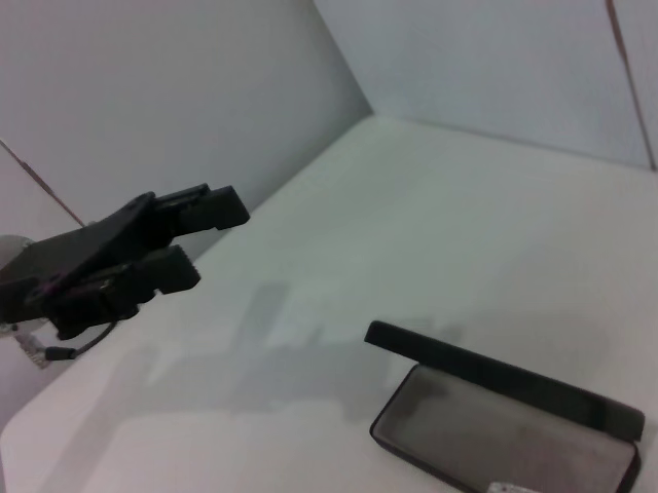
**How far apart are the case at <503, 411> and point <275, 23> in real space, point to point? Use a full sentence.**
Taking depth into account, the case at <503, 411> and point <275, 23> are 20.1 inches apart.

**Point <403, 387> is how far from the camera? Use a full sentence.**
Point <403, 387> sits 17.6 inches from the camera.

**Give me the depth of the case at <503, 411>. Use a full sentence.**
The picture puts the case at <503, 411> at a depth of 15.8 inches.

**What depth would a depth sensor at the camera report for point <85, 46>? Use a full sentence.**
The depth of point <85, 46> is 24.5 inches.

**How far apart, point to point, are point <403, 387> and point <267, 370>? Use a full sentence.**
From point <403, 387> to point <267, 370> it is 5.8 inches.

